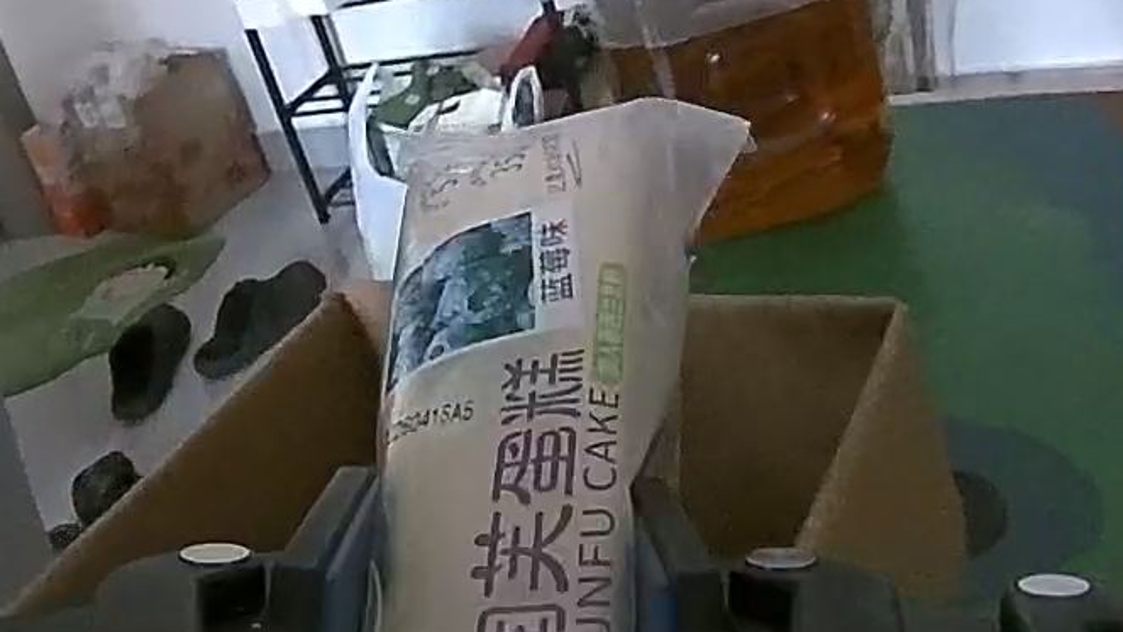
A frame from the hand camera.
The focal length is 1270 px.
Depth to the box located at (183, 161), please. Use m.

2.567 meters

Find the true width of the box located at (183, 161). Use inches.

15.1 inches

